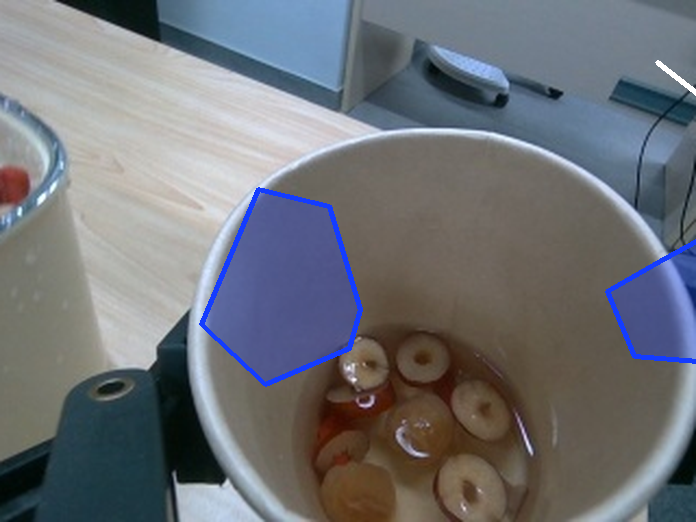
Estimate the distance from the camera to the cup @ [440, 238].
~11.8 cm
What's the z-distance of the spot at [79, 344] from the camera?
~18.1 cm
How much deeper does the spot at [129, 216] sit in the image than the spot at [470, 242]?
~20.7 cm
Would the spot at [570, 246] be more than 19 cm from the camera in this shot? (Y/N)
N
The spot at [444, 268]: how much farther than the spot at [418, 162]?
~2.5 cm
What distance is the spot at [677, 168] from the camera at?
~158.2 cm
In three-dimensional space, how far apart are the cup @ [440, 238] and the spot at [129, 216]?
~26.5 cm
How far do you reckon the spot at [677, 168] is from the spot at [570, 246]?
~189.0 cm
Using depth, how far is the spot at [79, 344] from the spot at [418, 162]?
~14.9 cm
